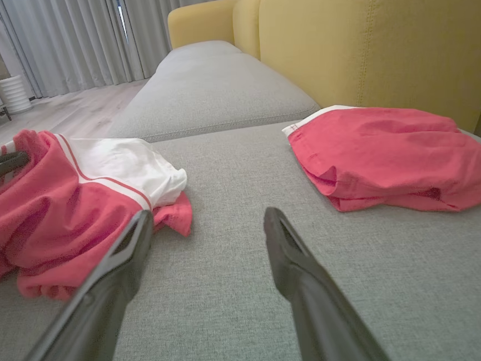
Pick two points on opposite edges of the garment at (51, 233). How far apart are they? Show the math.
True size ≈ 13.2 cm
Opposite edges: (51, 297), (52, 134)
Size in pixels = √((52 - 51)² + (297 - 134)²) = 163 px
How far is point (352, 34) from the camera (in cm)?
53.2
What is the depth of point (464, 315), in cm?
16.1
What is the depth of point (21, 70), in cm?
348.9
